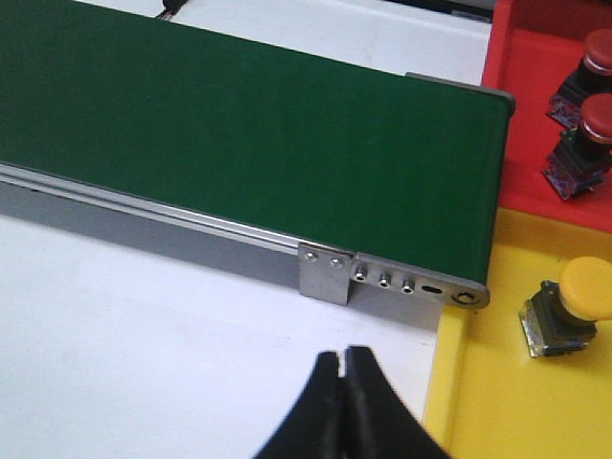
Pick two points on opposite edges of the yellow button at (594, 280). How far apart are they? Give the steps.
Real span ≈ 3.5 cm
Opposite edges: (594, 258), (594, 320)
Apparent span = 320 − 258 = 62 px
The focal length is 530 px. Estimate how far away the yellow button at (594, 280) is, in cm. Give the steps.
Distance from the camera = focal length × real span / apparent span = 530 × 3.5 / 62 = 29.9 cm
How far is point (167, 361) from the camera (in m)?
0.34
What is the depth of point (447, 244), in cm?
30.6
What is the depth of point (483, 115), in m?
0.36
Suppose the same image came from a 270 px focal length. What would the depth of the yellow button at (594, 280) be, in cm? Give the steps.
Distance from the camera = focal length × real span / apparent span = 270 × 3.5 / 62 = 15.2 cm
